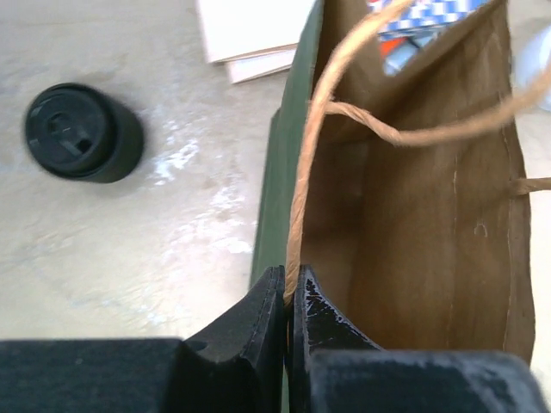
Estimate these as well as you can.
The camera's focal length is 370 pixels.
Any idea how far the spot at pixel (303,282) is from the spot at pixel (2,231)?
(A) 412 millimeters
(B) 725 millimeters
(C) 1277 millimeters
(D) 2248 millimeters
=> A
What's the range from the camera to the spot at pixel (332,306)?
(A) 142 millimeters
(B) 96 millimeters
=> B
Of the spot at pixel (2,231) and the spot at pixel (303,282), which has the smaller depth?
(A) the spot at pixel (2,231)
(B) the spot at pixel (303,282)
=> B
At what distance from the camera does the spot at pixel (13,261) appear?
(A) 205 millimeters
(B) 407 millimeters
=> B
